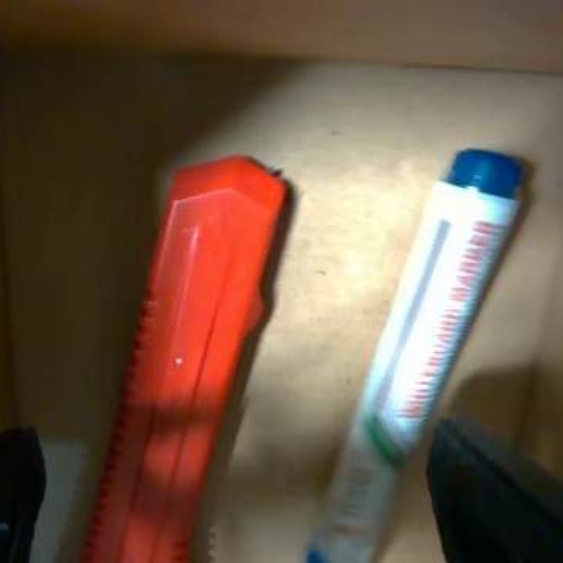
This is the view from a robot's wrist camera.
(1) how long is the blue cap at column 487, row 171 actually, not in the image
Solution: Approximately 1.3 cm.
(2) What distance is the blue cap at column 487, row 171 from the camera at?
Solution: About 10.0 cm.
